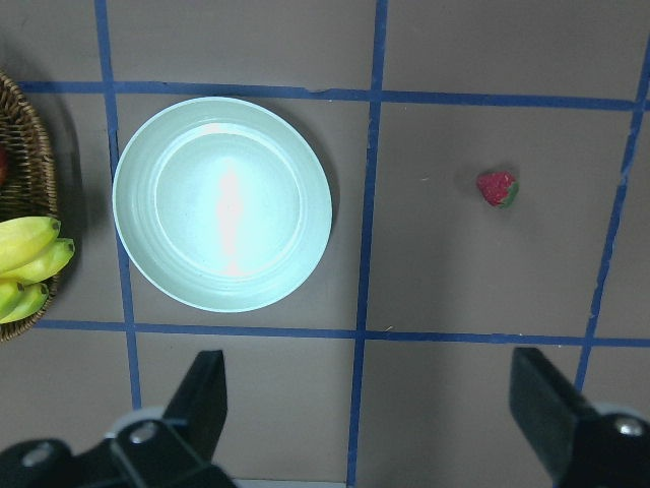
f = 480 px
is the gripper right of the strawberry at (500, 187)
A: Yes
B: No
B: No

Operator check: the plate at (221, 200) left or right of TCP?
A: right
B: left
B: left

If the gripper moves 21 centimeters in the direction it points, is it still short of the strawberry at (500, 187), or not?
A: No
B: Yes
B: Yes

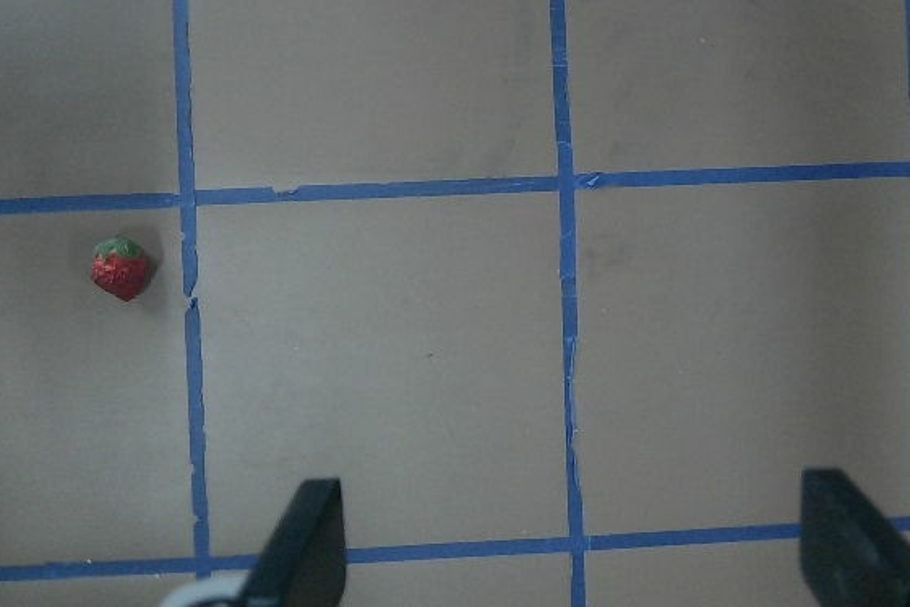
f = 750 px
is the gripper right of the strawberry
A: No
B: Yes
B: Yes

If the gripper moves 55 centimeters in the direction it points, is it still short of the strawberry, or not?
A: Yes
B: No
B: No

